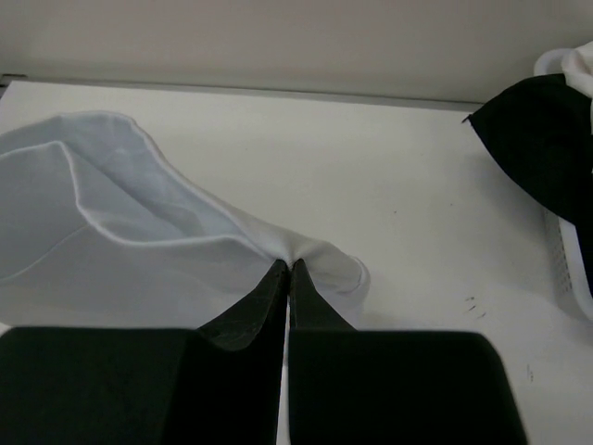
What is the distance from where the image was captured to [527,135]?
387mm

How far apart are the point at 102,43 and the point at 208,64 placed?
0.564 ft

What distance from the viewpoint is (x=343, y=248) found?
48.0 centimetres

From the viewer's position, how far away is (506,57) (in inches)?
19.23

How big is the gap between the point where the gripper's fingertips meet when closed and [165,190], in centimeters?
9.9

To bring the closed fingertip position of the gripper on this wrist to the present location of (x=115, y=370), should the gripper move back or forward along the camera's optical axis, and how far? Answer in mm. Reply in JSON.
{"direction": "back", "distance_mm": 117}

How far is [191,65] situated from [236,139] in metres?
0.155

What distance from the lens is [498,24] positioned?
0.445 metres

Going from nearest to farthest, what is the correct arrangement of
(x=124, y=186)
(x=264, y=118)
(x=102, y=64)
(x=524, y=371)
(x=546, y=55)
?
(x=124, y=186), (x=524, y=371), (x=546, y=55), (x=264, y=118), (x=102, y=64)

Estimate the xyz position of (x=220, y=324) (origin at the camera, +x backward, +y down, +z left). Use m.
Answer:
(-0.082, 0.023, 0.019)

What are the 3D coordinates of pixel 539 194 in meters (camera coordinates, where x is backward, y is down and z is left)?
(-0.371, -0.026, -0.242)

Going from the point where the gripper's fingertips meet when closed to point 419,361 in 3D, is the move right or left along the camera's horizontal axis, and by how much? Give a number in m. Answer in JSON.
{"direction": "right", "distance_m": 0.016}

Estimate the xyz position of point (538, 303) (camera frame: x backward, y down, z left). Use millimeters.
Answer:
(-432, 100, -281)

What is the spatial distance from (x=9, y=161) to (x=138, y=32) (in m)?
0.440

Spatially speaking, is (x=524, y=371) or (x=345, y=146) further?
(x=345, y=146)

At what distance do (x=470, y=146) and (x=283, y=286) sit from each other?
1.635 ft

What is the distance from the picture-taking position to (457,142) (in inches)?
20.88

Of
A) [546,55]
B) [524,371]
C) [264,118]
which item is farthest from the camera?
[264,118]

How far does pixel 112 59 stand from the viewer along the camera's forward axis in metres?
0.609

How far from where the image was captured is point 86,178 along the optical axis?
0.211 m

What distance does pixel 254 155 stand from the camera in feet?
1.810

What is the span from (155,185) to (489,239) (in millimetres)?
418

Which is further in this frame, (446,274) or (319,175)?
(319,175)

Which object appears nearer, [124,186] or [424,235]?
[124,186]

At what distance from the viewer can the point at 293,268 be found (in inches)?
5.22

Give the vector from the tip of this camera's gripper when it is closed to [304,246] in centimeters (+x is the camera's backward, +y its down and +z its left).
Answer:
(-0.6, -0.8, -0.6)

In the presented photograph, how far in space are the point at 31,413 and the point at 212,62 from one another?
24.74 inches
